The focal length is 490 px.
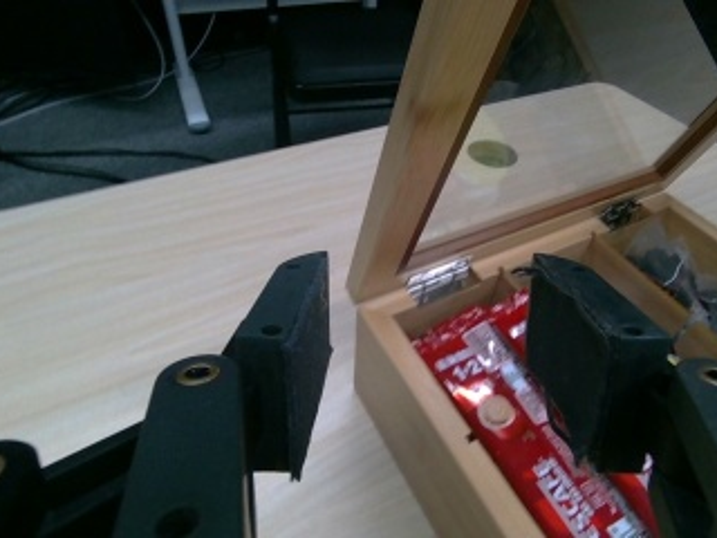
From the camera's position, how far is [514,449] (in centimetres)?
18.5

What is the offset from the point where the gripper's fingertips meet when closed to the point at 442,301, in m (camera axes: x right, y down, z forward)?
(0.025, 0.009, 0.130)

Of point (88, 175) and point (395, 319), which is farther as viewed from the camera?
point (88, 175)

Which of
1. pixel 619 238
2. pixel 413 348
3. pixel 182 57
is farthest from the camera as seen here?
pixel 182 57

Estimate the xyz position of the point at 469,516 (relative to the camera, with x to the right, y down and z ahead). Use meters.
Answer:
(0.044, 0.097, 0.188)

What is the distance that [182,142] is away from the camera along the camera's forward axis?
163.0cm

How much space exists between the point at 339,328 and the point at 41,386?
0.566ft

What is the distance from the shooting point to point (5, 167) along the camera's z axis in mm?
1503

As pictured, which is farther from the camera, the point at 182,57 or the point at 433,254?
the point at 182,57

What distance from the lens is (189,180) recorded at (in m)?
0.427

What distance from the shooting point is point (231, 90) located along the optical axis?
74.79 inches

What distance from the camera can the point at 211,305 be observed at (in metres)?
0.329

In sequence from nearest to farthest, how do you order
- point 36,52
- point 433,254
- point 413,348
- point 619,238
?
point 413,348, point 433,254, point 619,238, point 36,52

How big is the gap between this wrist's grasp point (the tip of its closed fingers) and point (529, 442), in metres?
0.109

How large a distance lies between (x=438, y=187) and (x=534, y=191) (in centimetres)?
8.5

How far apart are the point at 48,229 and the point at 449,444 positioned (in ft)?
1.124

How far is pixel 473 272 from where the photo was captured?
9.94 inches

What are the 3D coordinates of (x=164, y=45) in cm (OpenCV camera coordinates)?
(-73.9, -85.5, 190.5)

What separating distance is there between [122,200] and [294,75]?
2.539 feet

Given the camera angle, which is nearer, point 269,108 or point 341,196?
point 341,196

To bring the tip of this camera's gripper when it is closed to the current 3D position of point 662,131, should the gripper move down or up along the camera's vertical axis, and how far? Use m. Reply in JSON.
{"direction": "up", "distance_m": 0.084}

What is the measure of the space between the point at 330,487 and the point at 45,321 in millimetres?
210

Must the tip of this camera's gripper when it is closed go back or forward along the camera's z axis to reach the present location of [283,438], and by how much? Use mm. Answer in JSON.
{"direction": "back", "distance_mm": 31}

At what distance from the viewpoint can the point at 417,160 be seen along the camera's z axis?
0.557 feet

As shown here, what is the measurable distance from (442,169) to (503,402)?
9.9 cm

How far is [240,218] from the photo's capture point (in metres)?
0.392

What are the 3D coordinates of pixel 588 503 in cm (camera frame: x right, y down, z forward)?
(8.5, 8.7, 17.4)
